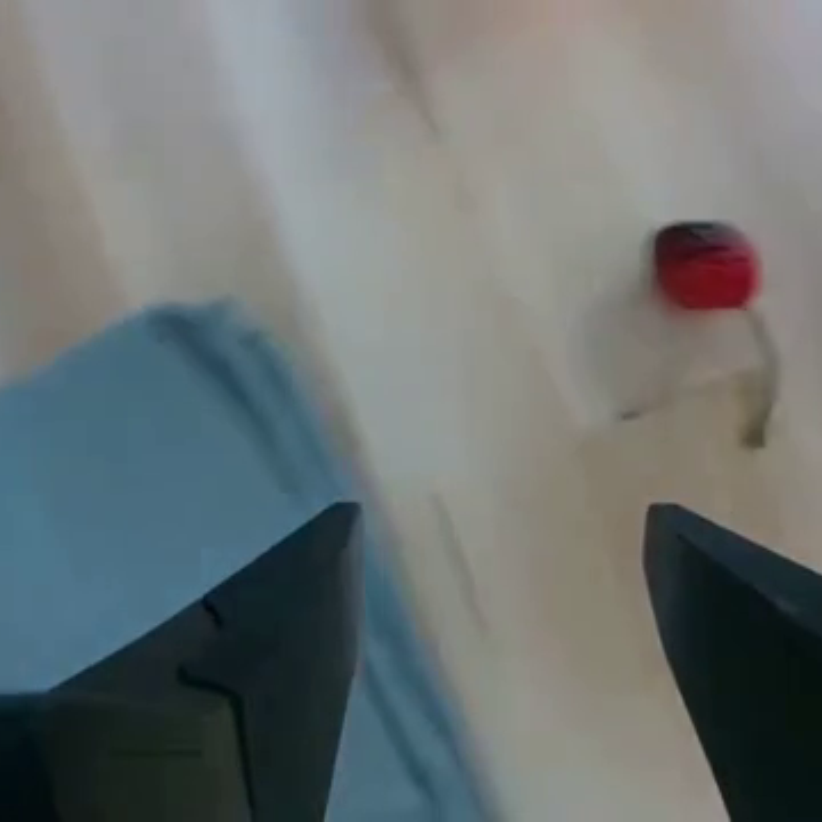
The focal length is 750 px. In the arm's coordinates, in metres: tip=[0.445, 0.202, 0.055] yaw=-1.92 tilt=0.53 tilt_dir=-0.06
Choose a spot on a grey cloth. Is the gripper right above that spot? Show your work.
Grey cloth: at (69, 537)
Spot straight below the gripper: (544, 530)
Offset right in the image ≈ -0.099 m
Offset up in the image ≈ -0.002 m
Image right, in the arm's axes = (cos(yaw), sin(yaw)) = (cos(-1.92), sin(-1.92)) = (-0.342, -0.940)
Image up, in the arm's axes = (-sin(yaw), cos(yaw)) = (0.940, -0.342)
Move = offset right × image right + offset up × image up = -0.099 × (-0.342, -0.940) + (-0.002) × (0.940, -0.342) = (0.032, 0.094) m
Target = tip + move = (0.445, 0.202) + (0.032, 0.094) = (0.477, 0.296) m
Length of the move = √(0.032² + 0.094²) = 0.099 m
Lined up (within 0.02 m)? 0.099 ≥ 0.02, so no
